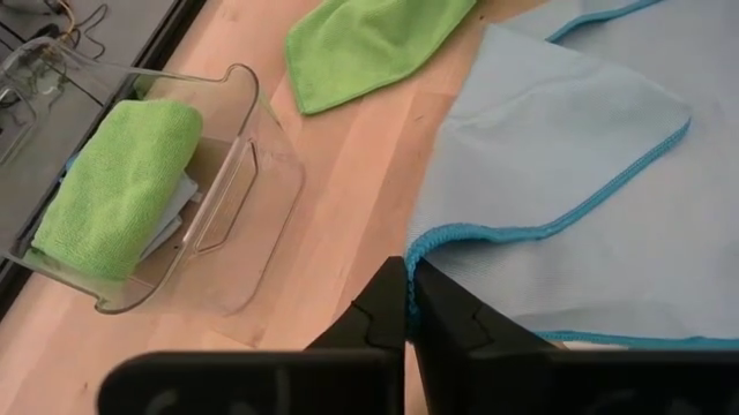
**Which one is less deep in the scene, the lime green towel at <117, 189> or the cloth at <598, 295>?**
The cloth

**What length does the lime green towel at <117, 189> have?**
14.5 centimeters

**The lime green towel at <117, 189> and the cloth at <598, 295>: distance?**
36.1 centimeters

